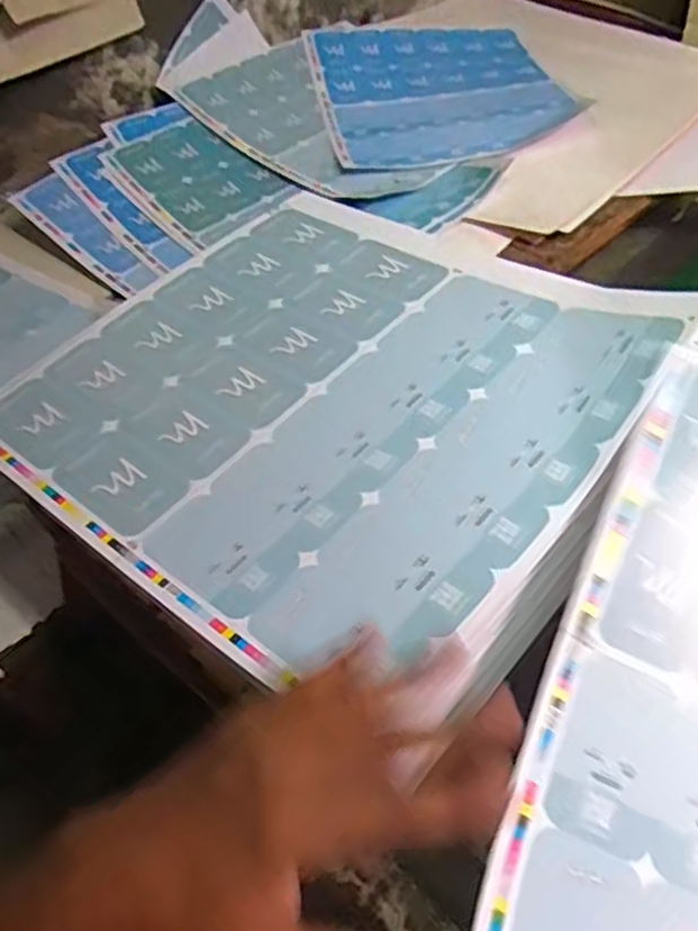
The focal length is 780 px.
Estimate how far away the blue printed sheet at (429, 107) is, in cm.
110.1
